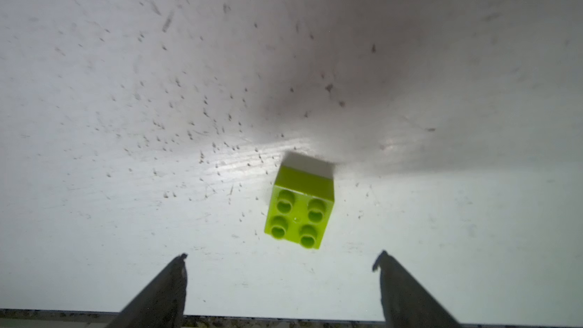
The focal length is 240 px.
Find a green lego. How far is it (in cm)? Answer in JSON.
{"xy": [302, 195], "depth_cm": 12.0}
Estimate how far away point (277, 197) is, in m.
0.12
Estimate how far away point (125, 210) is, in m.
0.17
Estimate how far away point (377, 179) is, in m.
0.13
